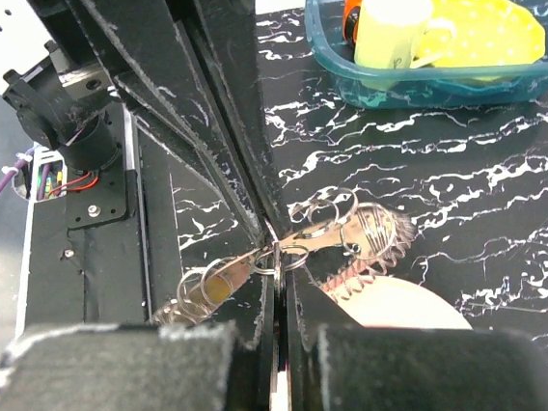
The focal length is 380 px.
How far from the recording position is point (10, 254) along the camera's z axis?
428 mm

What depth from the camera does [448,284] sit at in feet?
1.269

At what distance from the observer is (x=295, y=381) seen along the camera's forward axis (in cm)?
5.2

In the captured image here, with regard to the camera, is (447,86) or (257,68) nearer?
(257,68)

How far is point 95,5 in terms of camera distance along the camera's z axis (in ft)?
0.296

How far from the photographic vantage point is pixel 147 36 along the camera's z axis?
0.322 feet

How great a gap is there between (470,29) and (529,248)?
0.339 metres

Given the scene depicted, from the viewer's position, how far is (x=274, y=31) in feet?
1.997

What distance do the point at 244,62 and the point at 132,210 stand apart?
37.1cm

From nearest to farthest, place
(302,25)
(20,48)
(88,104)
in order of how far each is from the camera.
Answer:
(20,48) < (88,104) < (302,25)

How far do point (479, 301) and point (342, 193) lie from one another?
18.5 centimetres

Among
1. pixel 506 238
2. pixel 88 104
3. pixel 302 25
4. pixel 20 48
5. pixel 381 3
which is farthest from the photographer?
pixel 302 25

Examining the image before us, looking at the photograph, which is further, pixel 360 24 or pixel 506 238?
pixel 360 24

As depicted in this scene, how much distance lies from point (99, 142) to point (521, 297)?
0.488 m

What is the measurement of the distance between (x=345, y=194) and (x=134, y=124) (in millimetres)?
303

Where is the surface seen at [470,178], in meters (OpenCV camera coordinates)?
(0.239, -0.033, 0.452)

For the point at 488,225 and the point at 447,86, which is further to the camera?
the point at 447,86

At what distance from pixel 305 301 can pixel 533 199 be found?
1.486ft

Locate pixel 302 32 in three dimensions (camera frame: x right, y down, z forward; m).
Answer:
(0.046, -0.277, 0.604)

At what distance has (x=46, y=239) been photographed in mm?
432

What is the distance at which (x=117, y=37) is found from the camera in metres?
0.095

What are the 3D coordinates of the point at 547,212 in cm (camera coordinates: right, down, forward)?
(31.6, 0.8, 42.3)

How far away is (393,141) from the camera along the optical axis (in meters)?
0.485
